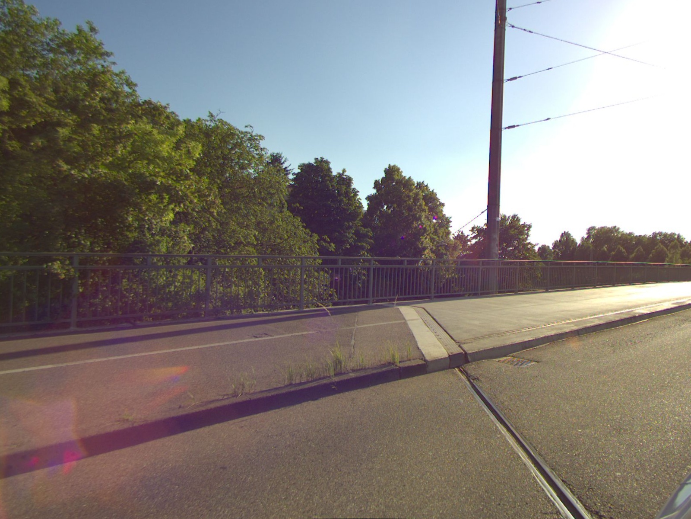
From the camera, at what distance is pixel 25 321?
6925 millimetres

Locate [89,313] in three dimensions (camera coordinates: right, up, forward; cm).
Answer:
(-426, -86, 738)

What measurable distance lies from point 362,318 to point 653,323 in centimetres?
734

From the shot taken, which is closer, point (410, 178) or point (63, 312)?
point (63, 312)

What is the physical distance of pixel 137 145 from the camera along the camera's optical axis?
9590mm

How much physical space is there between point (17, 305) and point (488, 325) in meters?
8.00

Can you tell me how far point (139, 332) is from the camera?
23.0 feet

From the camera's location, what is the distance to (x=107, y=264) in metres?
7.83

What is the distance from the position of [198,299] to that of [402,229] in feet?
121

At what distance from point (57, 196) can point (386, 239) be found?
123 feet

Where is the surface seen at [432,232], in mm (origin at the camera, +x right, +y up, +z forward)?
(11116, 3249, 53849)

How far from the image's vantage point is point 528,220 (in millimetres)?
56061

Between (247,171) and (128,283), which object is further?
(247,171)

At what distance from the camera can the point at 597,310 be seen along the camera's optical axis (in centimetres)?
1079

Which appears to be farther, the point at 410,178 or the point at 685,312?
the point at 410,178

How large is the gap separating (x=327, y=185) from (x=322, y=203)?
1.60 meters

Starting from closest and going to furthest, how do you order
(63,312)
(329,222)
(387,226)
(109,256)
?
(63,312) < (109,256) < (329,222) < (387,226)

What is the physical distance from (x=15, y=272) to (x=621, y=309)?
43.9 ft

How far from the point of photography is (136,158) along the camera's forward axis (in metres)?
9.85

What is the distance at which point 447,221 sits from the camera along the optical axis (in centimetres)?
6660

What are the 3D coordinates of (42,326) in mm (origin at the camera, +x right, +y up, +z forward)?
(-5029, -1063, 7375)

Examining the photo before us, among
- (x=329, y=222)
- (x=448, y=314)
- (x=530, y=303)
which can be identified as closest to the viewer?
(x=448, y=314)

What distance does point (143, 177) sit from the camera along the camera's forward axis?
844 centimetres
